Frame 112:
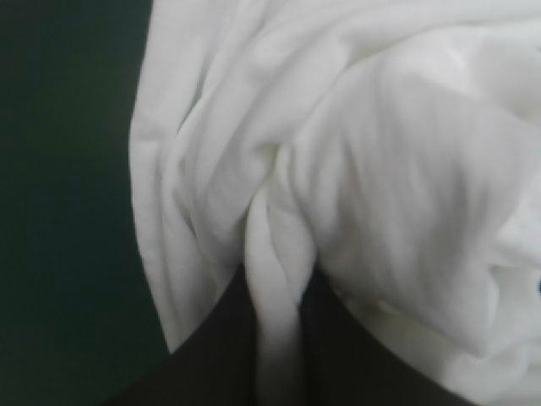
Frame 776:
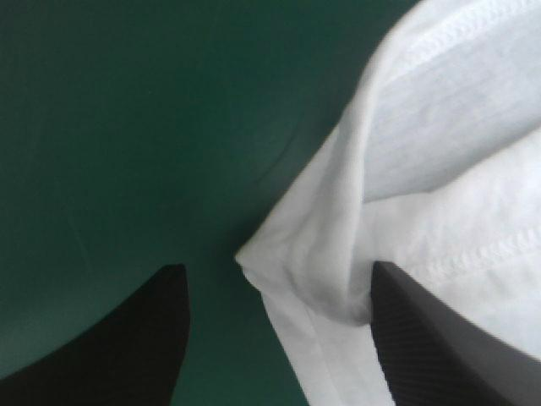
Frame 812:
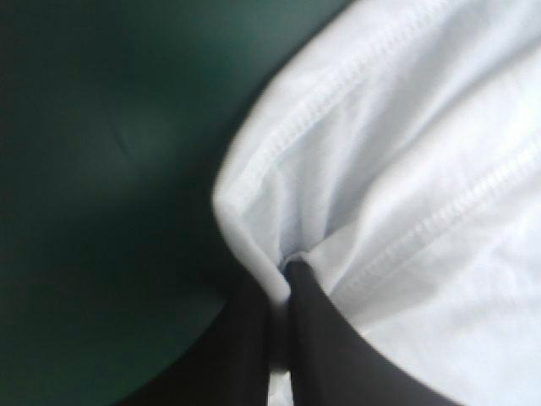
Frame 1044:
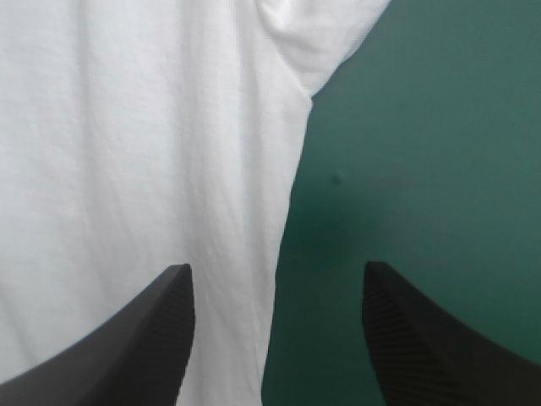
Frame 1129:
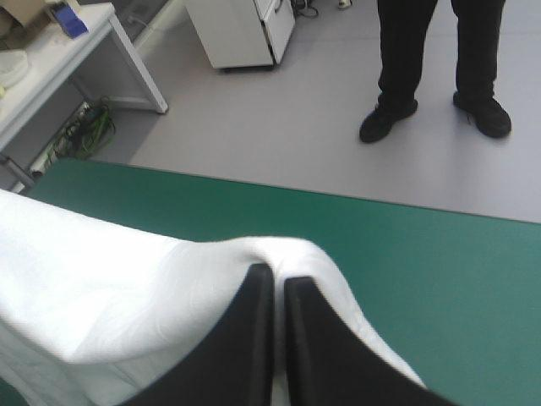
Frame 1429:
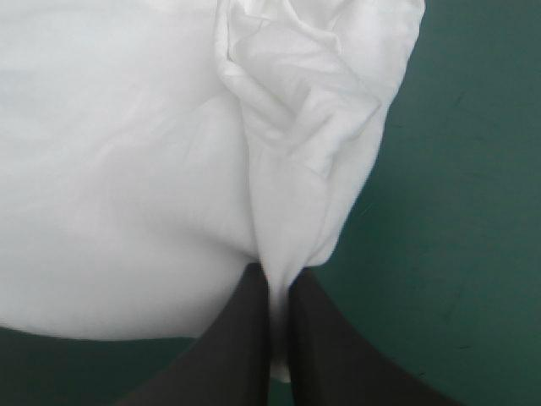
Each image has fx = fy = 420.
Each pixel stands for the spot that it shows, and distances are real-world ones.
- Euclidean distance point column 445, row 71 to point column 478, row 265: 12 cm
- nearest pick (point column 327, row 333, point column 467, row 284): point column 327, row 333
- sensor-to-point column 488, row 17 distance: 24 cm
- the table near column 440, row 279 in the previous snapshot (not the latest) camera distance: 51 cm
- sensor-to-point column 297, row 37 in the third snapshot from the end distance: 16 cm
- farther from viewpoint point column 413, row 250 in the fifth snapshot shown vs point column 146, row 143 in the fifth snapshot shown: point column 146, row 143 in the fifth snapshot shown
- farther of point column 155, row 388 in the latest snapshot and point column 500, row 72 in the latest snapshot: point column 500, row 72 in the latest snapshot
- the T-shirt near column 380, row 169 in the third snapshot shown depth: 12 cm
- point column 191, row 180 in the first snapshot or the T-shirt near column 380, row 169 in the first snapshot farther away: point column 191, row 180 in the first snapshot
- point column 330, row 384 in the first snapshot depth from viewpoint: 6 cm
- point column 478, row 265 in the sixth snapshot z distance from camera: 26 cm
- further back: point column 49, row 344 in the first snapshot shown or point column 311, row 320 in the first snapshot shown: point column 49, row 344 in the first snapshot shown
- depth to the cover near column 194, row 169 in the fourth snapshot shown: 17 cm
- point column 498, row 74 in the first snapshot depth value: 10 cm
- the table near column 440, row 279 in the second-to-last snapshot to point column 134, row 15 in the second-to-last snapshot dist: 287 cm
